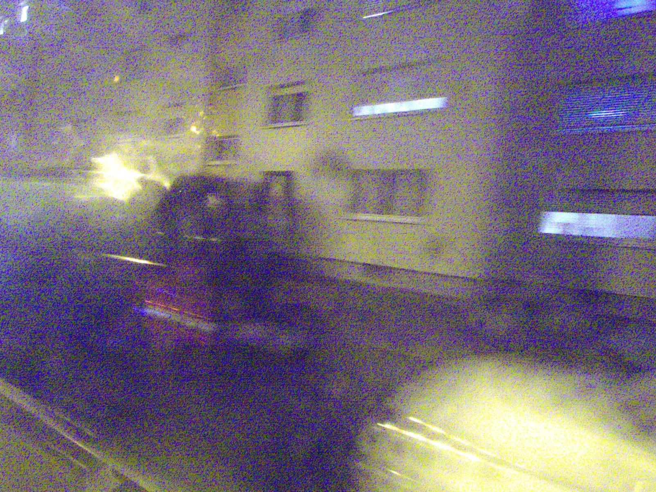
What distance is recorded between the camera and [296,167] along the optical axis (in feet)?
42.2

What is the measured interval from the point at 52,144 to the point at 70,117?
10.8 ft

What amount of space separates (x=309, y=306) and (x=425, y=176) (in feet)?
28.3

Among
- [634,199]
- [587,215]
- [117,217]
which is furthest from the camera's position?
[587,215]

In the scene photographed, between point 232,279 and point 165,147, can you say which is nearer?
point 232,279

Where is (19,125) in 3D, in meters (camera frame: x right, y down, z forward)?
(-20.29, -7.60, 26.84)

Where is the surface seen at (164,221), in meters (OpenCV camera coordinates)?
(-0.98, -0.14, 2.43)

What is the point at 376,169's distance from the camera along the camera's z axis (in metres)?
11.5

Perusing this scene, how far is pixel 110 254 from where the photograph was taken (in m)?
2.80

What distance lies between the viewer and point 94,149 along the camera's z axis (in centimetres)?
2065

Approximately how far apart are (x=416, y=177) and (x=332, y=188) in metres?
2.47

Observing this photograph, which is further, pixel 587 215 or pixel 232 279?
pixel 587 215

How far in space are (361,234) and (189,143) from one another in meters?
8.73

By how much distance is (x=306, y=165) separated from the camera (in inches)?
498

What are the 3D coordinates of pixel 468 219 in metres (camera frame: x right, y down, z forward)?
(3.36, -0.61, 9.74)

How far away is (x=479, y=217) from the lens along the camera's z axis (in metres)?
9.57

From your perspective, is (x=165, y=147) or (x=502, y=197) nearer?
(x=502, y=197)

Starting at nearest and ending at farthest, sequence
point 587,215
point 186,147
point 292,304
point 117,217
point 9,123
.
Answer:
point 117,217, point 292,304, point 587,215, point 186,147, point 9,123

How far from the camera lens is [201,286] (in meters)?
2.41

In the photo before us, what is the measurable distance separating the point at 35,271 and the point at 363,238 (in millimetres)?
8985

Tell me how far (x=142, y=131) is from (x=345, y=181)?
36.9ft

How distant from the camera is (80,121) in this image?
22038mm

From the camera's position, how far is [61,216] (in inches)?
120
